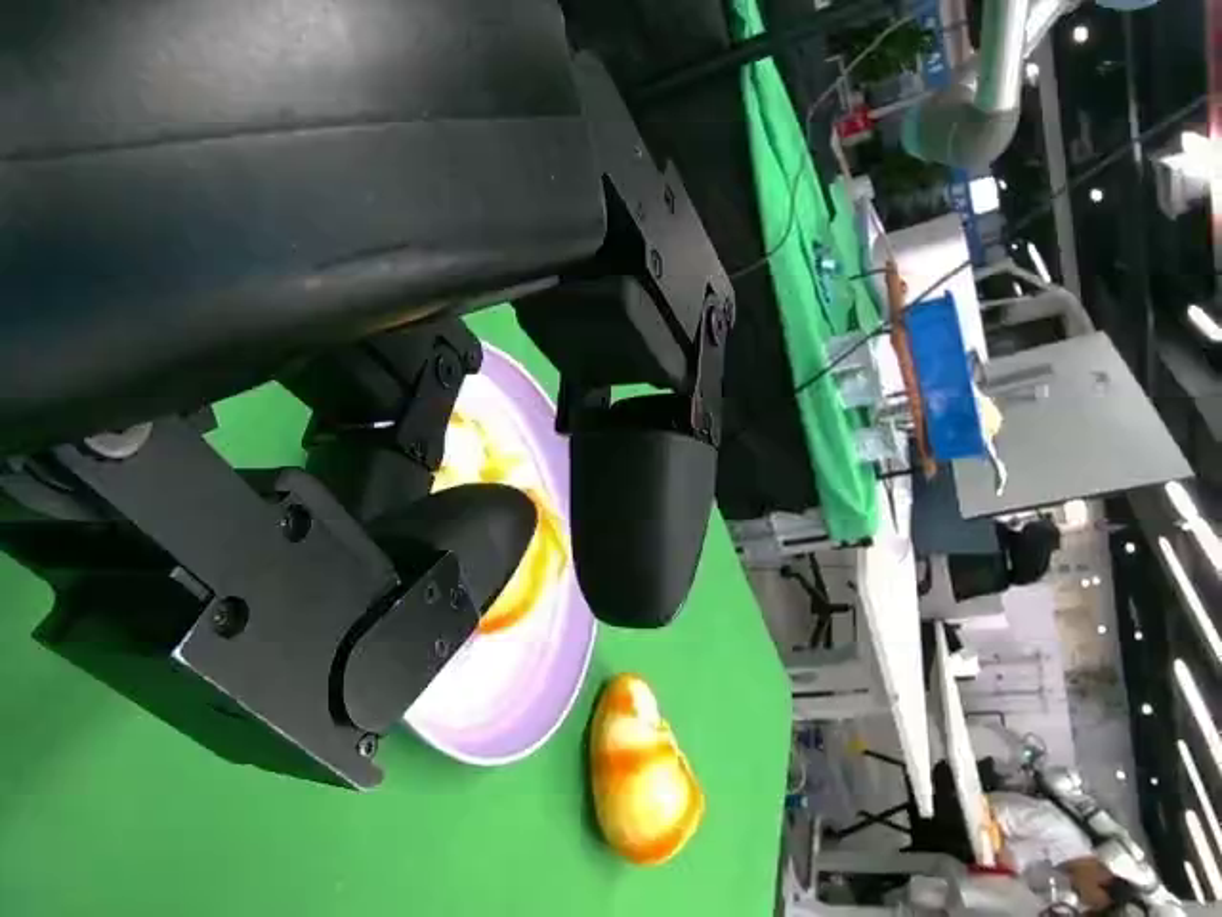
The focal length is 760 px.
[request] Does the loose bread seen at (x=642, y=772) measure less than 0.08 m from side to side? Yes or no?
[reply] yes
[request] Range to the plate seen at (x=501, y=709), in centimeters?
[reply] 36.2 cm
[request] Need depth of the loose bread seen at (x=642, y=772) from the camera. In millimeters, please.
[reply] 411 mm
